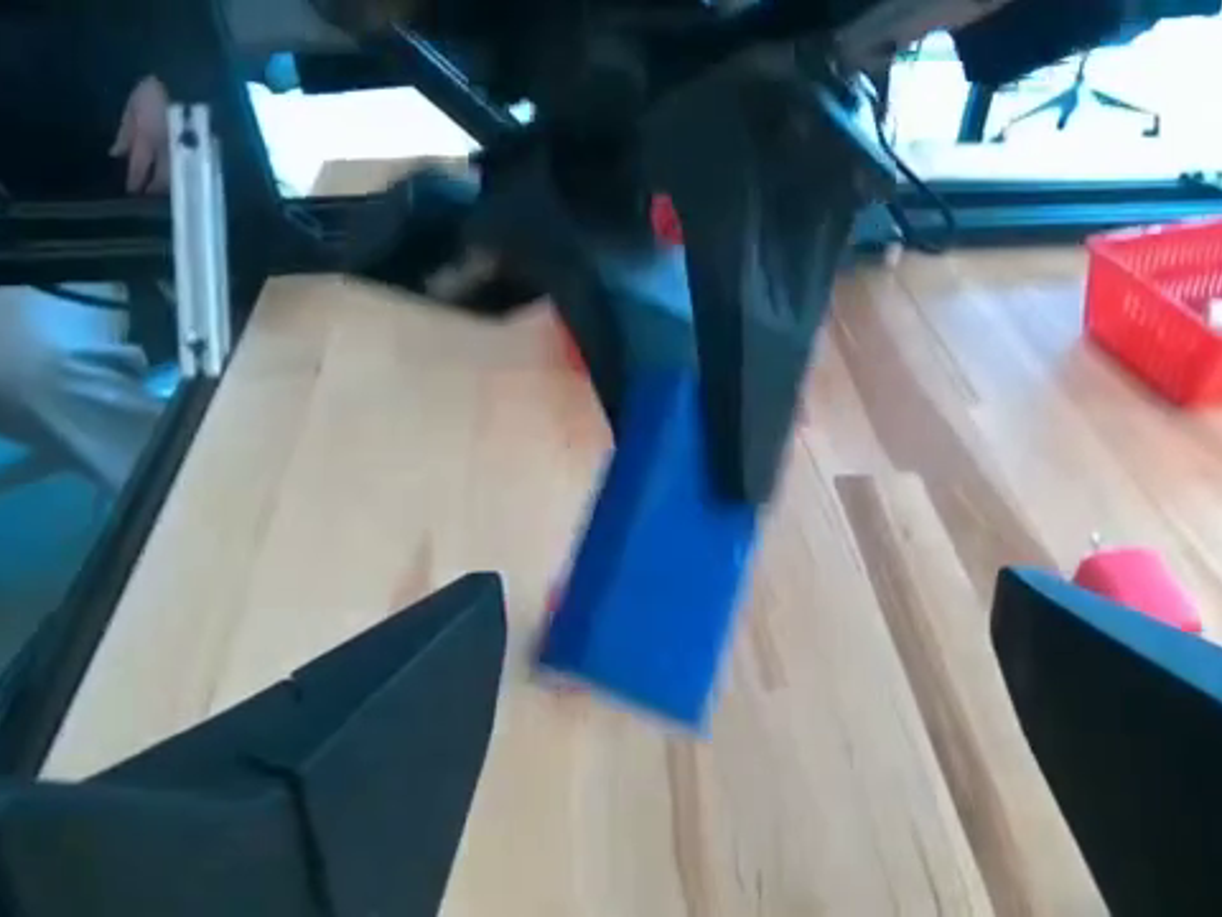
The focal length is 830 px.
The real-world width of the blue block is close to 3.1 cm.
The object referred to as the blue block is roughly 4.9 cm long.
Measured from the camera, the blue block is 14.5 cm away.
